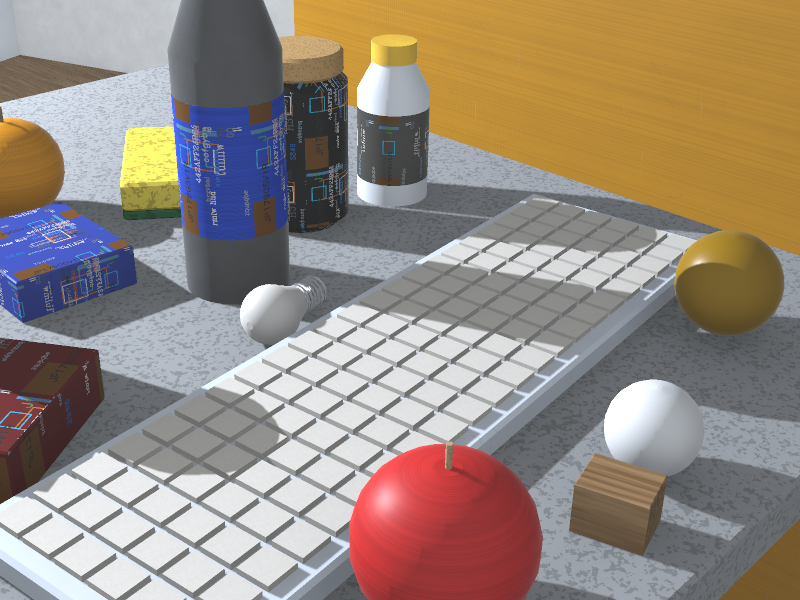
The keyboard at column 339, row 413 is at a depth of 49.3 cm.
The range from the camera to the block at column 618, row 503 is 43.2 cm.
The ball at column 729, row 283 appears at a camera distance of 56.1 cm.
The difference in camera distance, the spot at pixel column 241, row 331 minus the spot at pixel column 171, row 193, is -12.1 cm.
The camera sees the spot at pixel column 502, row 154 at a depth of 100.1 cm.
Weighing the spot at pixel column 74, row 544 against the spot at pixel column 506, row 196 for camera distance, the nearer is the spot at pixel column 74, row 544.
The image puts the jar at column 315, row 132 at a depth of 66.7 cm.
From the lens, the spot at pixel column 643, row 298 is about 60.2 cm away.
